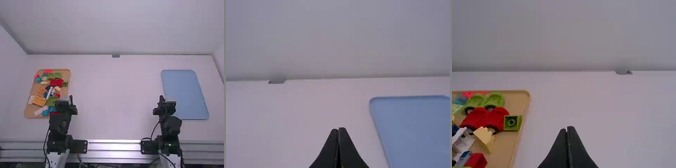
Prompt: Where do I need to move, side to side and up and down, to be pointing at the cream wedge at (484, 138)?
a) left: 161mm / up: 135mm b) left: 161mm / down: 135mm c) right: 161mm / down: 135mm d) right: 161mm / up: 135mm
Response: b

Prompt: Would moving the gripper 300mm in its pointing direction leave it still before the cream wedge at (484, 138)?
a) No b) Yes
Response: a

Prompt: Relative to the fingertips, is the tan tray at (518, 99) or the red car at (497, 118) nearer?
a) the red car b) the tan tray
Response: a

